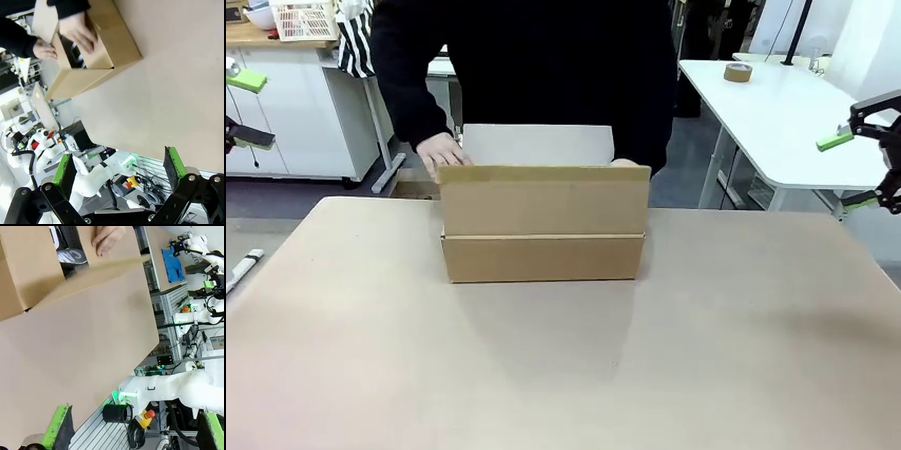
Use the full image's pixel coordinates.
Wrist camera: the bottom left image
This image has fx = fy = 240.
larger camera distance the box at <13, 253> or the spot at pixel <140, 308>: the spot at pixel <140, 308>
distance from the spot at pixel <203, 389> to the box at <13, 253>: 77.6 centimetres
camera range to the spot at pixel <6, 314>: 39.9 centimetres
